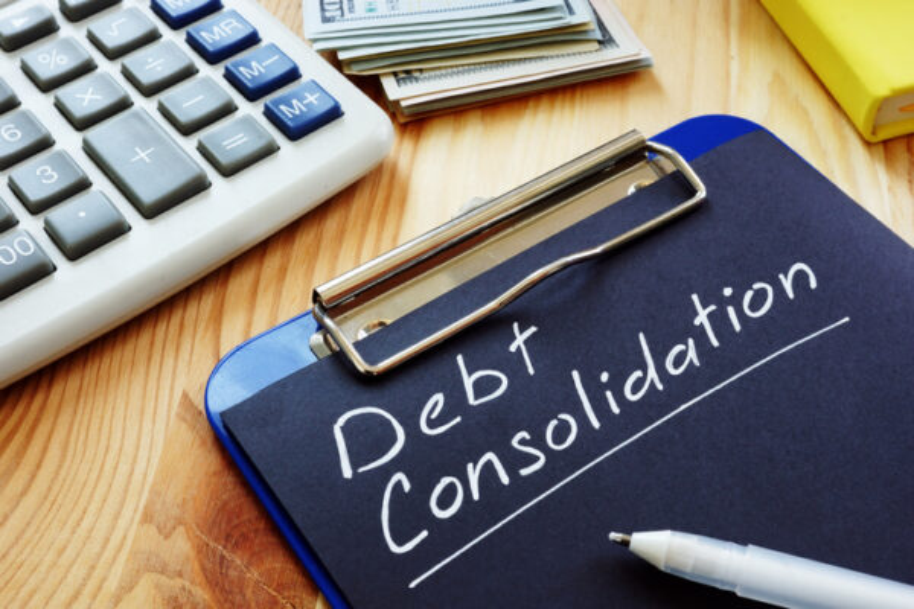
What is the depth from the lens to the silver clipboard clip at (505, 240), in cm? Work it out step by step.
Opposite edges: (315, 350), (684, 160)
True size across the line of sight ≈ 9.6 cm
Size in pixels = √((684 − 315)² + (350 − 160)²) = 415 px
Focal length ≈ 1140 px
Distance = focal length × true size / size in pixels = 1140 × 9.6 / 415 = 26.4 cm
